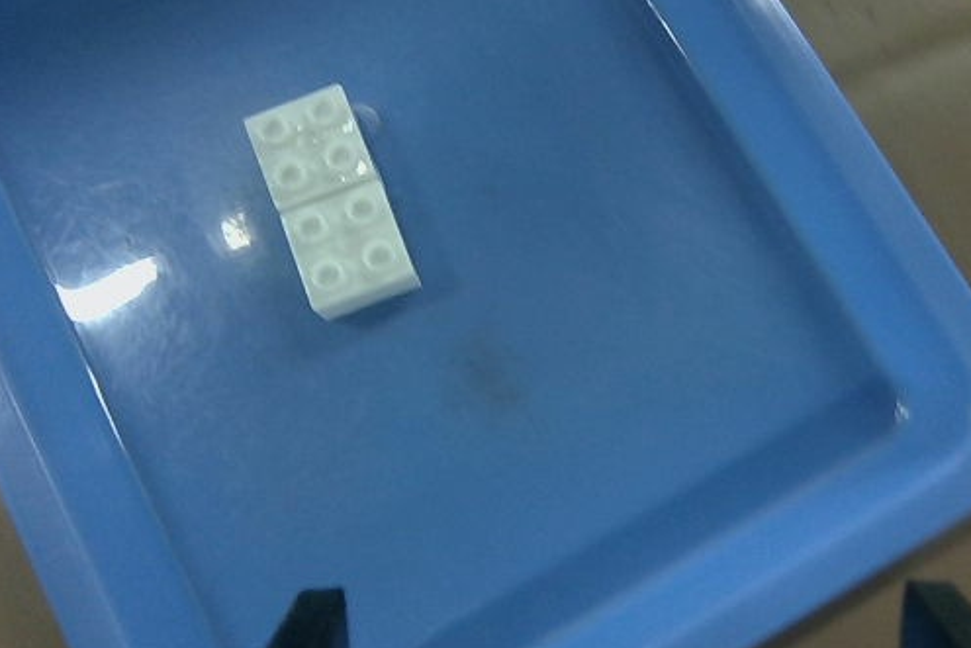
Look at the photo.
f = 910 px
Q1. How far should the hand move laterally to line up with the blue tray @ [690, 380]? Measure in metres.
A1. Maybe 0.031 m to the right.

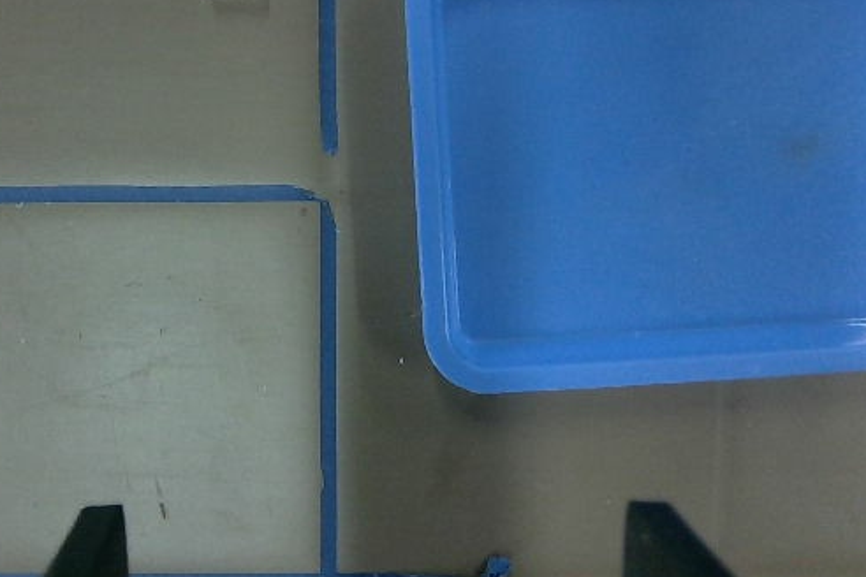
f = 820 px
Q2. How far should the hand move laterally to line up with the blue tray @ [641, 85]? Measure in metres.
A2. Maybe 0.179 m to the right.

